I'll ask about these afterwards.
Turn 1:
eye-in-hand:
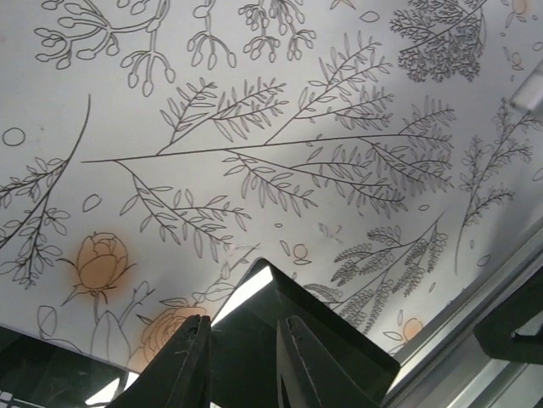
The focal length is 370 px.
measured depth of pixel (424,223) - 170 millimeters
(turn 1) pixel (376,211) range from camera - 160 millimeters
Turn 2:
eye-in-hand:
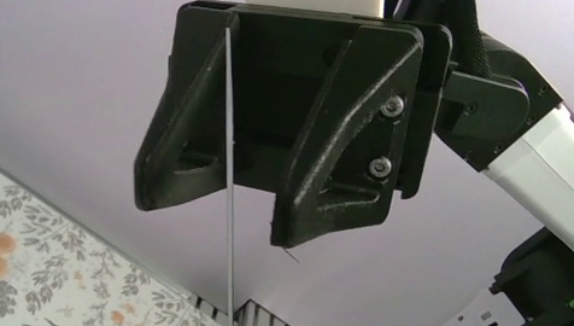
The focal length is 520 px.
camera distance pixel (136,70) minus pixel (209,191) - 513 millimeters
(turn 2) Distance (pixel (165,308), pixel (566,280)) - 467 millimeters
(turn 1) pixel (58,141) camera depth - 112 millimeters
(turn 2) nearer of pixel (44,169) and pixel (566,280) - Pixel (566,280)
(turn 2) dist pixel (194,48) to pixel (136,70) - 563 millimeters
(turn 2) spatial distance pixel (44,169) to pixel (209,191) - 659 millimeters
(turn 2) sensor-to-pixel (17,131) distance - 720 millimeters
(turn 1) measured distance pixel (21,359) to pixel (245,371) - 76 millimeters
